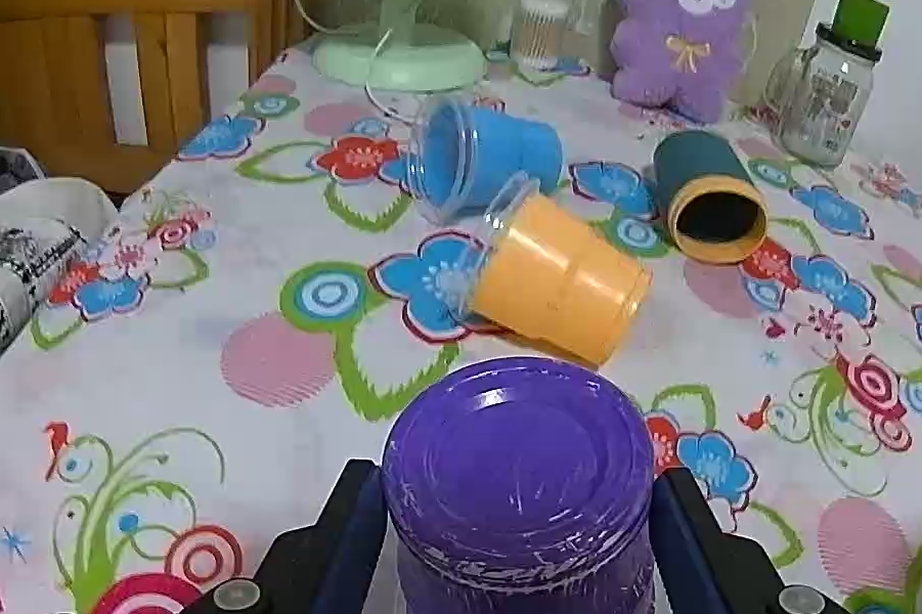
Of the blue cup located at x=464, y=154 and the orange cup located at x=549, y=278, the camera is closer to the orange cup.
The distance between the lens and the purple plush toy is 56.2 centimetres.
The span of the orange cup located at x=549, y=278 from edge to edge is 7.6 centimetres.
